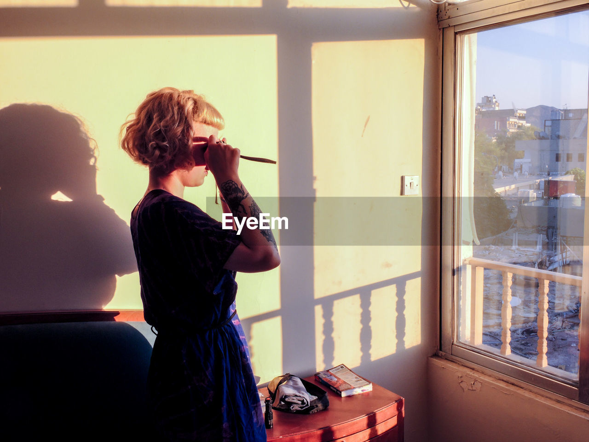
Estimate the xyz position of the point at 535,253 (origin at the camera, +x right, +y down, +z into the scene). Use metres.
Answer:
(1.08, 0.15, 2.02)

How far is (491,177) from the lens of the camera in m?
2.19

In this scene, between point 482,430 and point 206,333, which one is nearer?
point 206,333

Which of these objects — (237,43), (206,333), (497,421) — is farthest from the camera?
(497,421)

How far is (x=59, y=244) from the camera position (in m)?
1.49

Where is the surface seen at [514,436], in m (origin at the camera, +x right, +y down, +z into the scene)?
(0.99, 0.97, 2.02)

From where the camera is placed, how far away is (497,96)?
2.13 m

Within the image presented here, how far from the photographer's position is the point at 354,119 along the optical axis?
2049 millimetres

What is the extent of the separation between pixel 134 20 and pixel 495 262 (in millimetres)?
1912

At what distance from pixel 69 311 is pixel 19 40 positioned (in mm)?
880

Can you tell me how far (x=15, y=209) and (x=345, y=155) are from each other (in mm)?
1300

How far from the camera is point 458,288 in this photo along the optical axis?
2346 mm

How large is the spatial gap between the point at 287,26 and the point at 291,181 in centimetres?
64

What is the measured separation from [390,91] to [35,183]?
61.2 inches

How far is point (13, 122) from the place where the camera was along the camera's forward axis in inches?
55.8

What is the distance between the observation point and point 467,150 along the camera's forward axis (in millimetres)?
2275

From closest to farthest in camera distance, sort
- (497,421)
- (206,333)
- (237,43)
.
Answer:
(206,333), (237,43), (497,421)

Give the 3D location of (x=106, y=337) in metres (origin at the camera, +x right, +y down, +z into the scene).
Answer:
(-0.62, 0.38, 1.49)

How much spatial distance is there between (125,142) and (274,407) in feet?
3.56

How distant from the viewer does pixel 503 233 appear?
214 cm

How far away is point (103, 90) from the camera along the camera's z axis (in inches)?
60.2

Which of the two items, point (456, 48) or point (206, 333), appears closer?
point (206, 333)

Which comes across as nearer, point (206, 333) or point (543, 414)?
point (206, 333)
